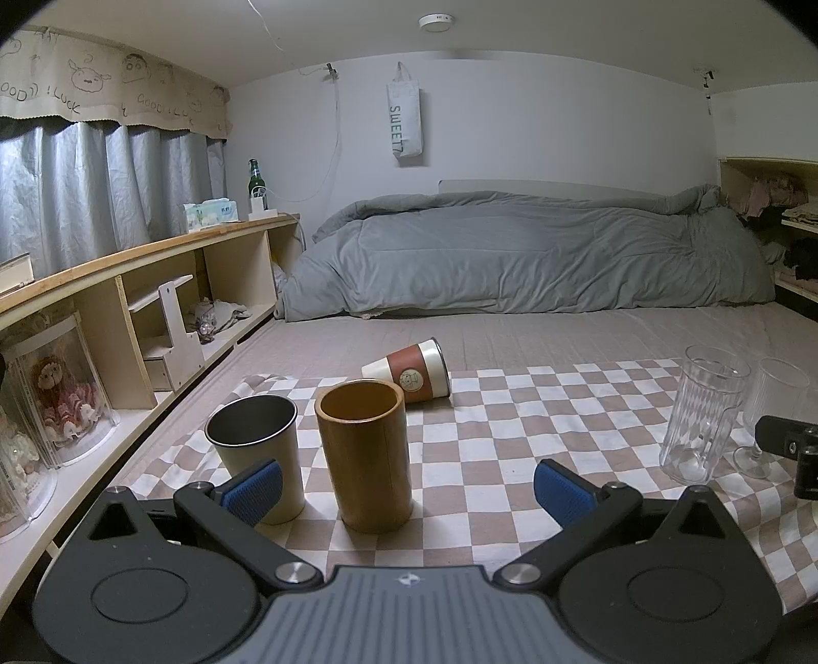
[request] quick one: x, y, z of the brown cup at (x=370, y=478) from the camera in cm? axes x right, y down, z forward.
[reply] (-3.0, 8.2, 28.5)
